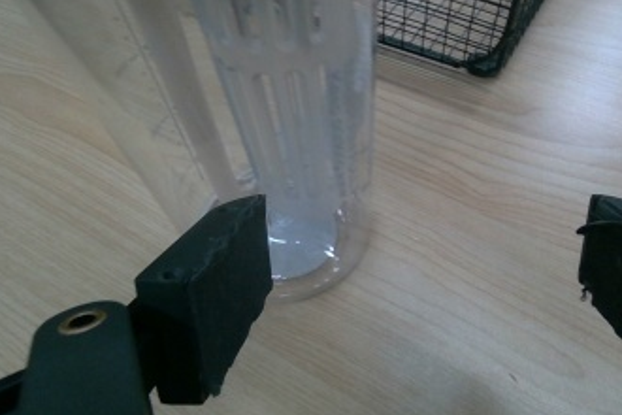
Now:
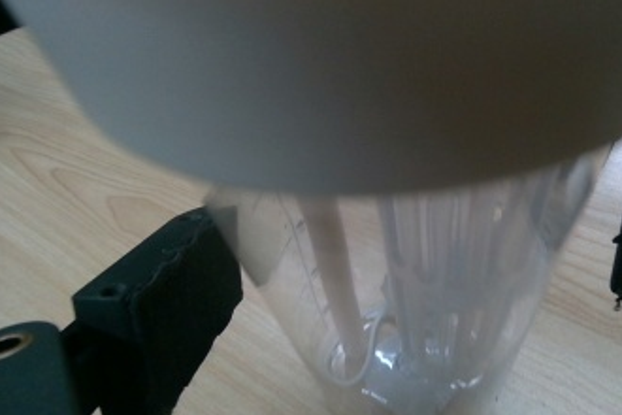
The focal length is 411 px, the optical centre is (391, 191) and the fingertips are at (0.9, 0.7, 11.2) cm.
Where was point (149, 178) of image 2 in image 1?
[38, 58]
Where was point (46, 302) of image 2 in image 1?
out of view
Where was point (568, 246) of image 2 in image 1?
[447, 130]
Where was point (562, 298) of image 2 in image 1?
[442, 178]
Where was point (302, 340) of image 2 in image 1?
[177, 202]
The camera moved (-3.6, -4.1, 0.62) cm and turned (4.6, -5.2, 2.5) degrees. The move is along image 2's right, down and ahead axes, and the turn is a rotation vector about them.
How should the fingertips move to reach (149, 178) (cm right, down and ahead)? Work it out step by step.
Match in image 1: (38, 58)
Lens distortion: small
Corrected for the turn = (38, 58) rotated by (-4.6, 5.2, -2.5) degrees = (100, 115)
Parallax in y = 115 - 178 = -63 px
Pixels from centre = 115 - 191 = -76 px
Depth = (focal length * move down - pixels from centre * move ahead) / parallax = (411 * (-4.1) - (-76) * 0.62) / (-63) = (-1685.1 - (-47.12)) / (-63) = -1637.98 / (-63) = 26.0 cm
Right of the camera = (x - centre x) * depth / focal length = (149 - 391) * 26.0 / 411 = -15.3 cm
Down from the camera = (y - centre y) * depth / focal length = (178 - 191) * 26.0 / 411 = -0.8 cm
Offset = (right, down, depth) - fingertips = (-15.3, -0.8, 26.0) - (0.9, 0.7, 11.2) = (-16.2, -1.5, 14.8) cm
Between the fingers? no
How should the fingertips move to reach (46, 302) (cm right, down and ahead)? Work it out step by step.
Match in image 1: out of view, so can't triangulate
Depth: about 19.6 cm
Right of the camera = (x - centre x) * depth / focal length = (46 - 391) * 19.6 / 411 = -16.5 cm
Down from the camera = (y - centre y) * depth / focal length = (302 - 191) * 19.6 / 411 = 5.3 cm
Offset = (right, down, depth) - fingertips = (-16.5, 5.3, 19.6) - (0.9, 0.7, 11.2) = (-17.4, 4.6, 8.4) cm
Between the fingers? no
